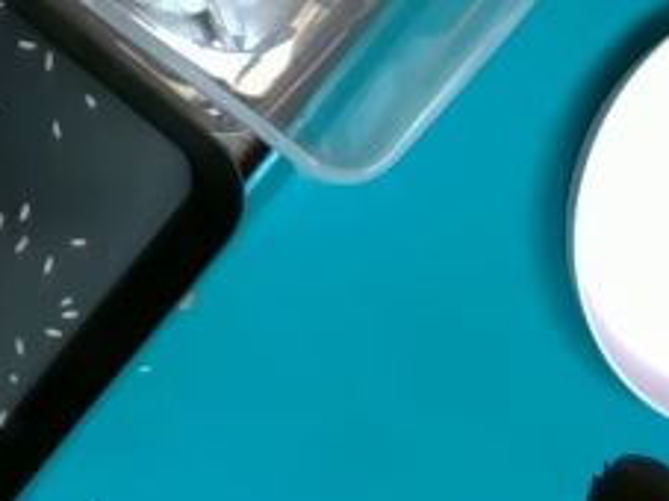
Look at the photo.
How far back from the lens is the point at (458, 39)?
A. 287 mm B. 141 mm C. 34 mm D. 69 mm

A

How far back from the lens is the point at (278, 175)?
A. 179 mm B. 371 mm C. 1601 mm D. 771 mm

B

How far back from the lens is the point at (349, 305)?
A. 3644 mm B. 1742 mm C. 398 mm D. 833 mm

C

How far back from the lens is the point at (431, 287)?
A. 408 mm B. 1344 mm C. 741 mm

A

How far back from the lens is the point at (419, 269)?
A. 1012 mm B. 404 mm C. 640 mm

B

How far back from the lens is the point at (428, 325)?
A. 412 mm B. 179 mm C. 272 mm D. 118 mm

A

